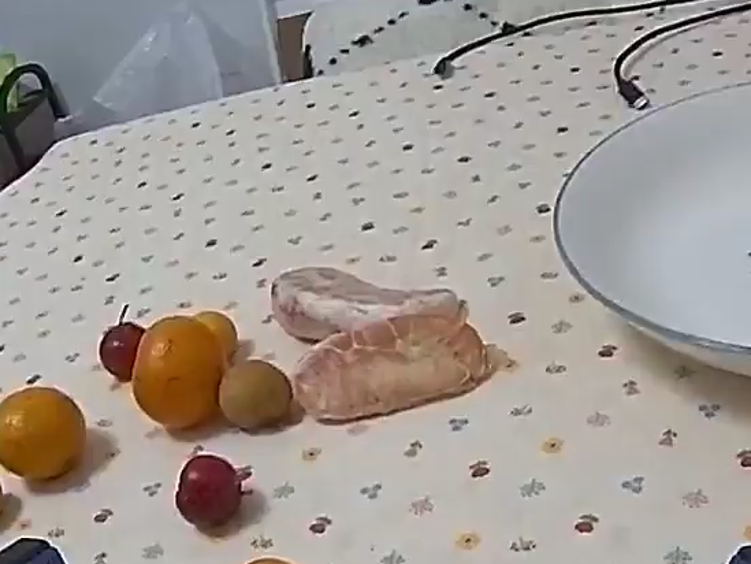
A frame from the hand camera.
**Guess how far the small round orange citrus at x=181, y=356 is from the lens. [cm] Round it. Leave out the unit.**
39

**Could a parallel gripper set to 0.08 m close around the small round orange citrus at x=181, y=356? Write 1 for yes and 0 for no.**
1

